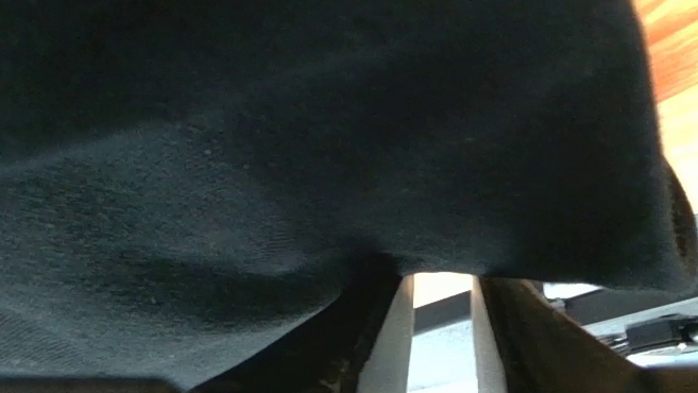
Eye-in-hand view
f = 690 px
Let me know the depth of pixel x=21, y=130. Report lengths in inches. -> 3.2 inches
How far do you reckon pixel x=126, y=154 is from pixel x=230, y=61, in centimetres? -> 2.0 centimetres
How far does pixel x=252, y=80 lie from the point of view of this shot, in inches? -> 3.0 inches
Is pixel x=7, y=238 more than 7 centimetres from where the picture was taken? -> Yep
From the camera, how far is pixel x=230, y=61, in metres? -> 0.073 metres
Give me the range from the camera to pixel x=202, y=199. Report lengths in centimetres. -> 9.3 centimetres
